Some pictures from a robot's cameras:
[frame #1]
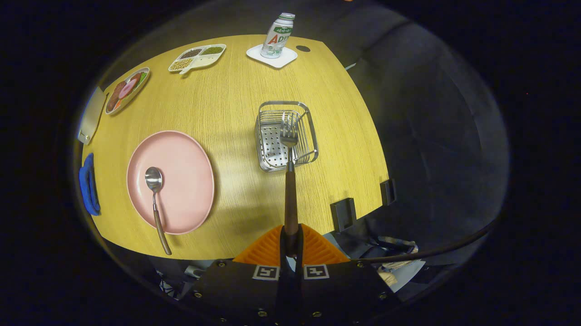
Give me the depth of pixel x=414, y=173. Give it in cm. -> 55
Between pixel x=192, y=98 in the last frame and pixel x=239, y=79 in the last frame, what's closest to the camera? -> pixel x=192, y=98 in the last frame
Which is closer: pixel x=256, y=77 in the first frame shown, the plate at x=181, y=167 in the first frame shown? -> plate at x=181, y=167 in the first frame shown
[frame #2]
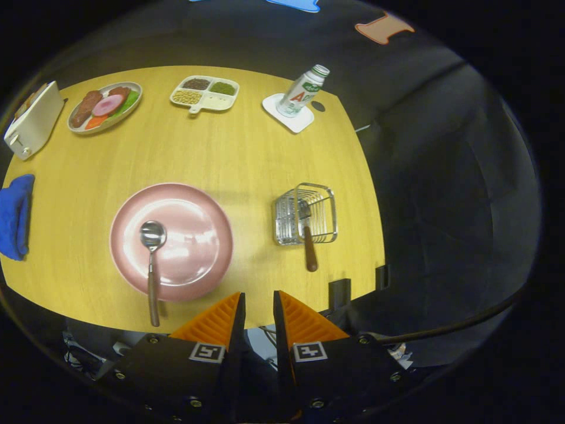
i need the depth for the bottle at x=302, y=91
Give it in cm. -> 36
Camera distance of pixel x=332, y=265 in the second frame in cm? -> 41
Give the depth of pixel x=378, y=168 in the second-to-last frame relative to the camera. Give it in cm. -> 38
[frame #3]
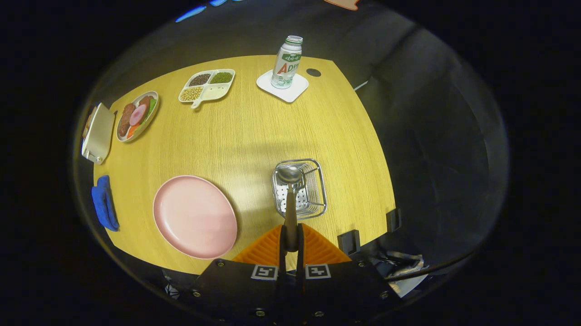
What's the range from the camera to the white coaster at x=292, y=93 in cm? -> 38
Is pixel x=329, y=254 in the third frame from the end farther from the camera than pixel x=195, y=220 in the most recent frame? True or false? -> false
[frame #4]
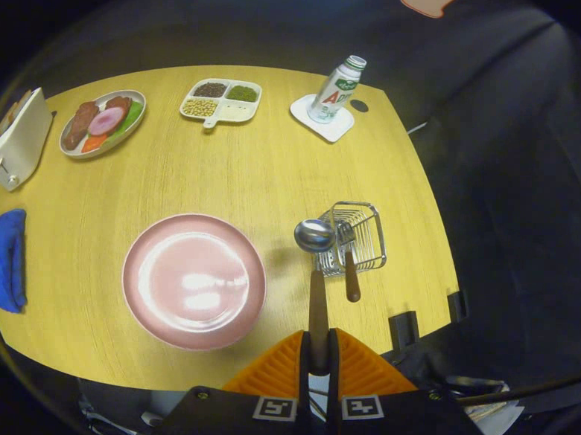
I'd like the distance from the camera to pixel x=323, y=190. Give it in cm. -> 44
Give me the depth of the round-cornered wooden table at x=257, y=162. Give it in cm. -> 42
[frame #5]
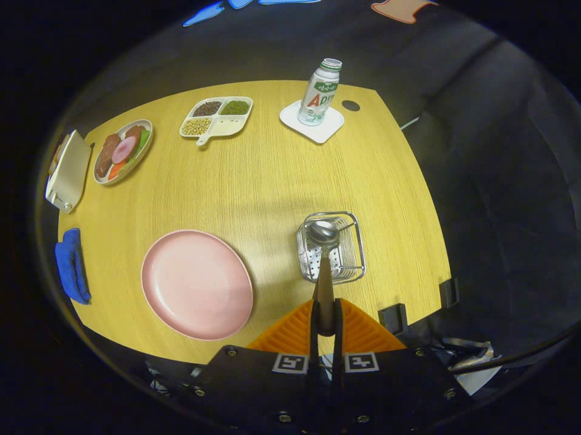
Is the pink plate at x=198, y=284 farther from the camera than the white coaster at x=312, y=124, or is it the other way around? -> white coaster
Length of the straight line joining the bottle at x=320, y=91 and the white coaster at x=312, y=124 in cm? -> 11
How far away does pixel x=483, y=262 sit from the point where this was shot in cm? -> 44
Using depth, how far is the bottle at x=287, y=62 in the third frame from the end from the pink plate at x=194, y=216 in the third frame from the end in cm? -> 46
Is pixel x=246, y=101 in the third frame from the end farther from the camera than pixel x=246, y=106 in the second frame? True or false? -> false
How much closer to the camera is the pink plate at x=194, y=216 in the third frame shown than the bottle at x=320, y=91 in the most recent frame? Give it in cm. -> 7
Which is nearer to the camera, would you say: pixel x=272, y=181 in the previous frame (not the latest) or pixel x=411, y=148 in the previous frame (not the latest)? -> pixel x=272, y=181 in the previous frame (not the latest)
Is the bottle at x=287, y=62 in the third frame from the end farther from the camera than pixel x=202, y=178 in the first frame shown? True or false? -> true
